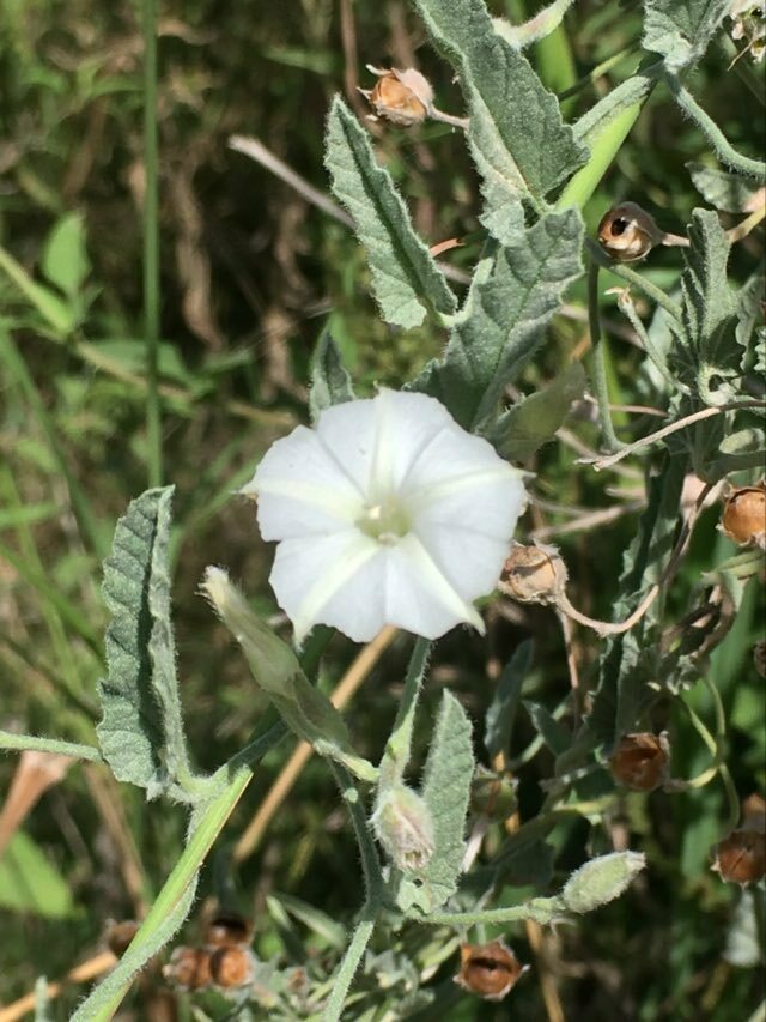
Does the gap between the lens and the silvery green leaf at column 141, row 654 exceed 40 centimeters?
No.
How far back from the lens is the dried brown seed pod at column 632, row 234?
19.8 centimeters.
What's the distance from my viewpoint to the round seed pod at column 488, row 969?
20.3 centimeters.
please estimate depth for the white flower at column 385, row 518
17.1 centimeters.
How far apart, point to point, are the silvery green leaf at column 141, row 654 and the dried brown seed pod at column 632, row 234?
6.7 centimeters.
In this photo, does the spot at column 707, row 316 lie less than 10 centimeters from the point the shot was taken from?
No.
How far from the camera would you say the green stem at column 597, row 360 is?
20.2 centimeters.
Estimate depth: the spot at column 640, row 683.
20.8 centimeters.
